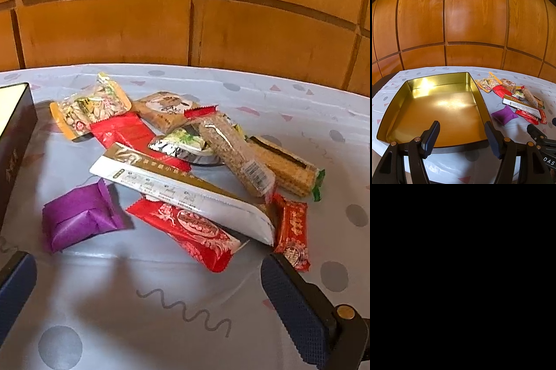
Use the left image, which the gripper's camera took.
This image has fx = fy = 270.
Depth to the purple packet at (81, 217), please.
Answer: ~0.182m.
Depth to the wood-panelled wall at (107, 0), please.
Answer: ~0.410m.
Depth to the nut bag at (89, 110), please.
Answer: ~0.297m.
Depth to the point at (296, 228), please.
Answer: ~0.211m.
Depth to the point at (138, 29), please.
Answer: ~0.459m.
Depth to the point at (161, 236), please.
Answer: ~0.208m.
Find the depth of the point at (60, 190).
Answer: ~0.230m.
How far does the camera sit from the point at (139, 186)?
Answer: ~0.220m.
